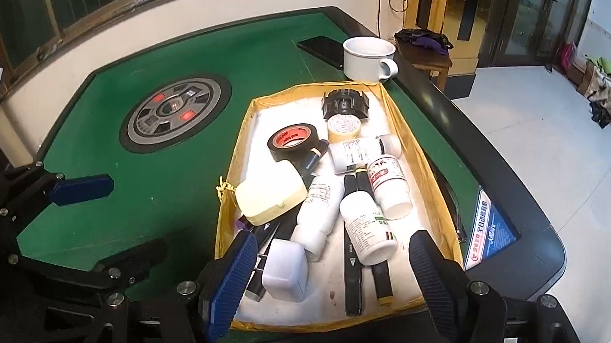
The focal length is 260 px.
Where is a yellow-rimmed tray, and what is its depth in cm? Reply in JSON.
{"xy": [238, 152], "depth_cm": 27.7}
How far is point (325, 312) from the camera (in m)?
0.19
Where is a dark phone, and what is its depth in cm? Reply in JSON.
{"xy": [322, 49], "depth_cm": 49.4}
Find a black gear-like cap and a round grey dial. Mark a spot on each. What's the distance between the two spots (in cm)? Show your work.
Black gear-like cap: pixel (344, 101), depth ≈ 30.0 cm
Round grey dial: pixel (176, 114), depth ≈ 37.4 cm
Gap in the image plane ≈ 26.7 cm
Depth gap = 37.4 − 30.0 = 7.4 cm
Distance = √(gap in the image plane² + depth gap²) = √(26.7² + 7.4²) = 27.7 cm
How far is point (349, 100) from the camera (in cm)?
30.0
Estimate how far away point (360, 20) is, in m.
1.45
